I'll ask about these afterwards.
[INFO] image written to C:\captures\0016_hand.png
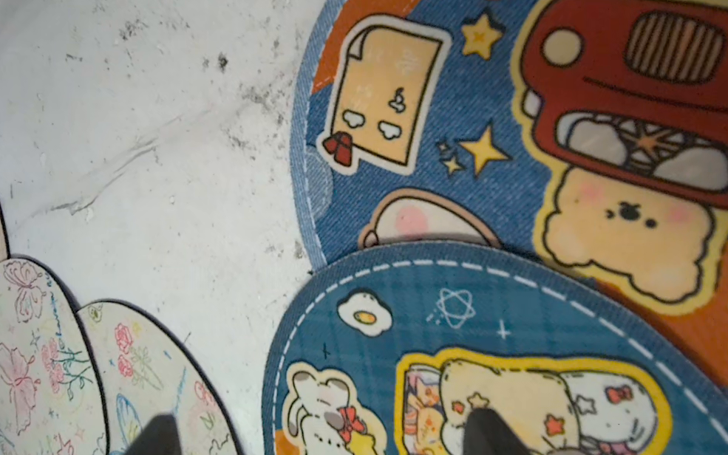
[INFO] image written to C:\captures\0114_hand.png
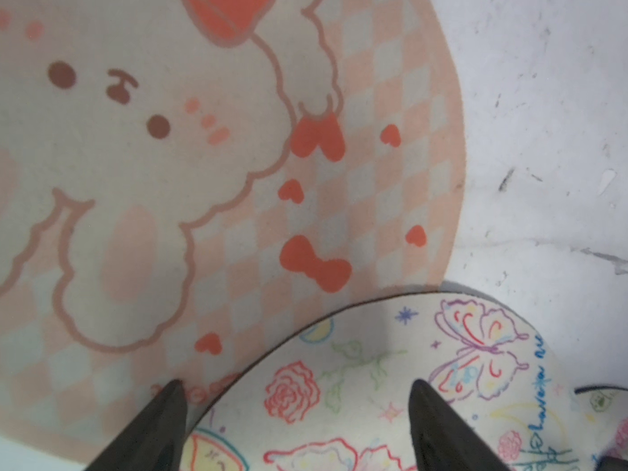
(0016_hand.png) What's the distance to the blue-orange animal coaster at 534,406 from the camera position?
0.174 m

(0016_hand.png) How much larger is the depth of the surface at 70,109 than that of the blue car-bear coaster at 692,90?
0.139 m

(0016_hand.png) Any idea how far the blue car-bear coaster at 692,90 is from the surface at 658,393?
0.078 m

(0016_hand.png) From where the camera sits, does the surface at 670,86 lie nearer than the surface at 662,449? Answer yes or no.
Yes

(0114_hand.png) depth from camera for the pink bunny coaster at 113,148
0.077 m

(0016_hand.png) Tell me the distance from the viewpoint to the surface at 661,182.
0.143 m

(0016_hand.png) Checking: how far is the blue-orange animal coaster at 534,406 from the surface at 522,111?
0.088 m

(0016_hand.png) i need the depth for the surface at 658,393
0.155 m

